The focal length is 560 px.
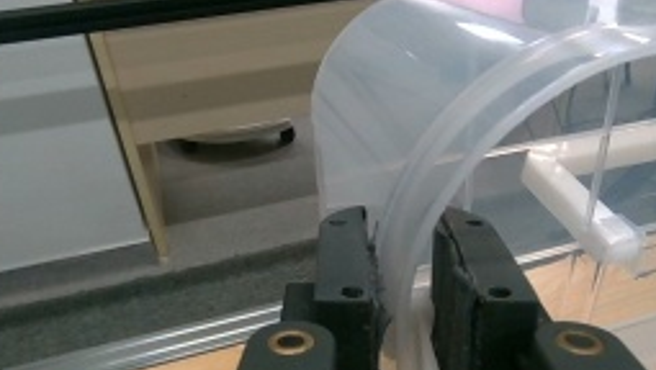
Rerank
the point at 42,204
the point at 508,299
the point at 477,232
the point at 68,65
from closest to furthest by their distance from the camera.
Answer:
the point at 508,299
the point at 477,232
the point at 68,65
the point at 42,204

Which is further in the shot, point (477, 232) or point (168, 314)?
point (168, 314)

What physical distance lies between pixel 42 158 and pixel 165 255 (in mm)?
387

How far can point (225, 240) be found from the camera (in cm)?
151.8

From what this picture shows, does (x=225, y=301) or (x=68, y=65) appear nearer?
(x=68, y=65)

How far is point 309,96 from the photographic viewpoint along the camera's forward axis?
4.509 feet

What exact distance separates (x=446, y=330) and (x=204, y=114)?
1.282 metres

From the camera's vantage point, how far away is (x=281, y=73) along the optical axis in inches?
52.21

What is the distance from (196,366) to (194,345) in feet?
2.851

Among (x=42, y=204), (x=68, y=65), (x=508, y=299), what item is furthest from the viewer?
(x=42, y=204)

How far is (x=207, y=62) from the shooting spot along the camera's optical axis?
4.158 feet

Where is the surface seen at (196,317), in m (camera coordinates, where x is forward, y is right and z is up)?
(1.286, -0.303, -0.308)

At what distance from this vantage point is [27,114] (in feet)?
3.867

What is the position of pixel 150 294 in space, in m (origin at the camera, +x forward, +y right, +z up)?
(1.358, -0.432, -0.268)

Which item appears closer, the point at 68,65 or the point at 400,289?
the point at 400,289

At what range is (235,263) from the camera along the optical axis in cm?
143.6

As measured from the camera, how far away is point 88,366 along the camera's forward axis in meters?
1.180

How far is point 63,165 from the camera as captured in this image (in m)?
1.254

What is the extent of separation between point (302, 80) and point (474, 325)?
1301 mm

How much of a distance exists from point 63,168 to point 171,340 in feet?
1.481

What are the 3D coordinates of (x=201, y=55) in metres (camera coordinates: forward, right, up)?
(1.256, -0.275, 0.284)

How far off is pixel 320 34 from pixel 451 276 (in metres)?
1.270

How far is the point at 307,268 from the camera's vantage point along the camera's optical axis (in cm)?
140.0
